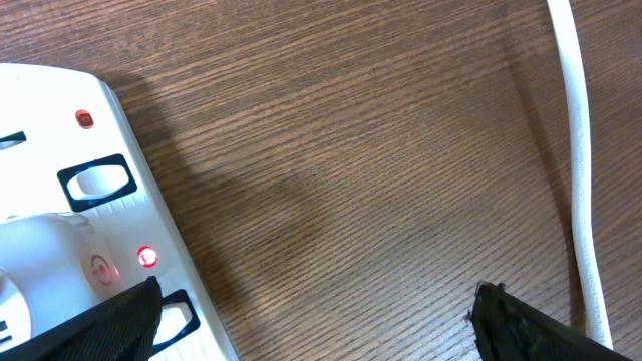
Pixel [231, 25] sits 15 centimetres from the camera.
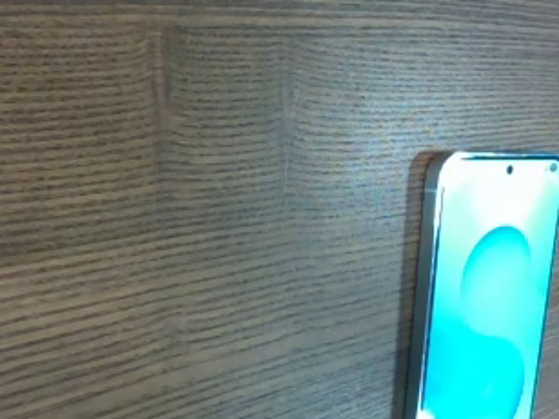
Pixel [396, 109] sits 19 centimetres from the camera.
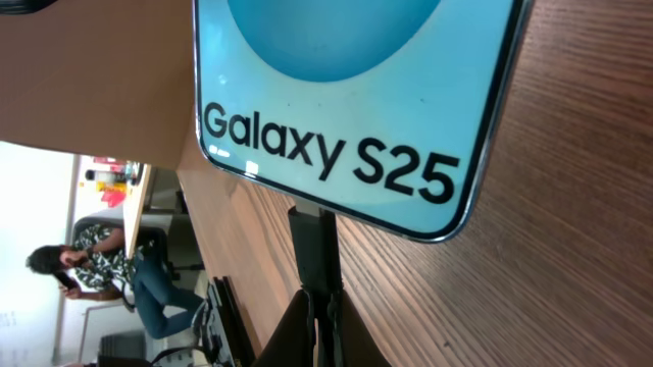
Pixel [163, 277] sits 225 centimetres from the camera.
